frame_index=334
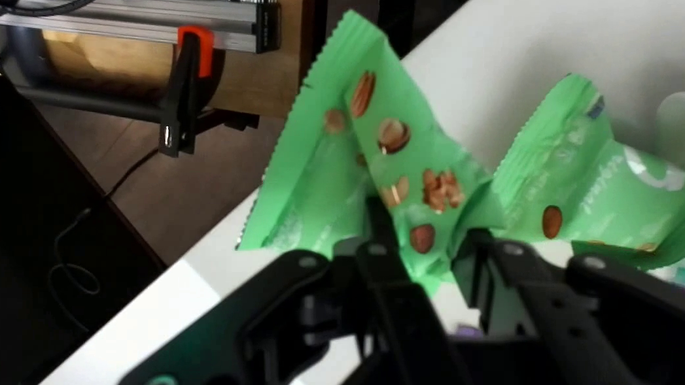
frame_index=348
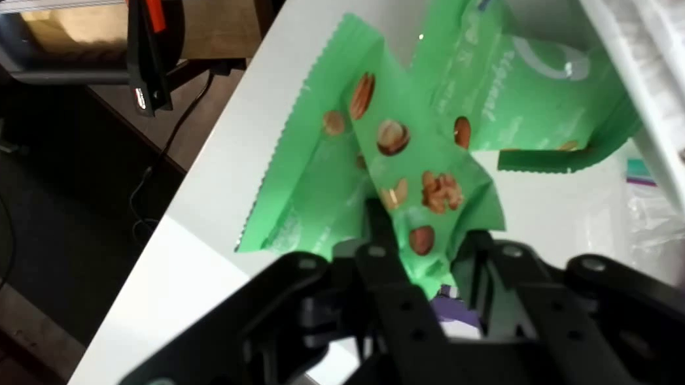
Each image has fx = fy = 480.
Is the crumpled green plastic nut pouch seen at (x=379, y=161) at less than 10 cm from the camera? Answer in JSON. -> {"estimate": false}
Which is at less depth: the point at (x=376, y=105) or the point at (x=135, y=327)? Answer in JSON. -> {"estimate": "point at (x=376, y=105)"}
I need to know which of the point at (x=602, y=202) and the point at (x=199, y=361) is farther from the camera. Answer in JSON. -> {"estimate": "point at (x=602, y=202)"}
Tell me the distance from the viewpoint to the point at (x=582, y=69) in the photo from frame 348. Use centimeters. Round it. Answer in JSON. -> {"estimate_cm": 17}
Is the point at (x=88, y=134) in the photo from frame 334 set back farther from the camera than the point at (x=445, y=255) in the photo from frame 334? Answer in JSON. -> {"estimate": true}
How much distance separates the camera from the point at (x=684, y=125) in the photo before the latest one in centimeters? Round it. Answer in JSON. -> {"estimate_cm": 21}
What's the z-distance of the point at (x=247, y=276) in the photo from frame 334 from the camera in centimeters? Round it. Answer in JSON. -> {"estimate_cm": 33}
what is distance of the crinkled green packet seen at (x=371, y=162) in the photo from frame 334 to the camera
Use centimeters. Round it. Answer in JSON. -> {"estimate_cm": 16}
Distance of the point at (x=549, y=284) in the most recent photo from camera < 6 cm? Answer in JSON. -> {"estimate": false}
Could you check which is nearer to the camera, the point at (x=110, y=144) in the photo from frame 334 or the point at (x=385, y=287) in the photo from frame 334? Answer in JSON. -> {"estimate": "point at (x=385, y=287) in the photo from frame 334"}
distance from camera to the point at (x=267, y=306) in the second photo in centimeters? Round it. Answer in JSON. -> {"estimate_cm": 10}
